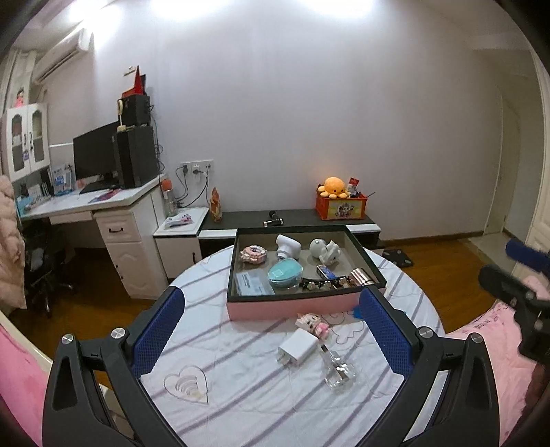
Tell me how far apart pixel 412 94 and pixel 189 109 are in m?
1.756

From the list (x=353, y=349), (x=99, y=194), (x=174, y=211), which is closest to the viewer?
(x=353, y=349)

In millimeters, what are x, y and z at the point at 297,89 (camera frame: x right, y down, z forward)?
(191, -928, 1212)

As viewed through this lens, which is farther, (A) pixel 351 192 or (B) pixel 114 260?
(A) pixel 351 192

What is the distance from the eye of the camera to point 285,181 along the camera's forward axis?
4.908ft

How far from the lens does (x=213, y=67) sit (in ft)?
3.604

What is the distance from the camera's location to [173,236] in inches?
46.89

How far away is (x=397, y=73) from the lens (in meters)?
1.125

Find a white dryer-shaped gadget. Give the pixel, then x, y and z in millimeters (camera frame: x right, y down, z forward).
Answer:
[288,245], at (41, 42, 466)

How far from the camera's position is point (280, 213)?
150.0 cm

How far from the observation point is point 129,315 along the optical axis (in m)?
1.099

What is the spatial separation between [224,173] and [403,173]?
1.473 m

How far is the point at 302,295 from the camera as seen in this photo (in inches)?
12.72

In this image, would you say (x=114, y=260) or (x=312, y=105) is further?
(x=312, y=105)

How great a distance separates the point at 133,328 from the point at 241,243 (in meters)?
0.464

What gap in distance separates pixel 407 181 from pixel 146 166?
6.677 feet

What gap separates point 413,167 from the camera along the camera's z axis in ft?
4.889

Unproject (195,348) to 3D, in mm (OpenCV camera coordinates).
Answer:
(-116, 191, 278)
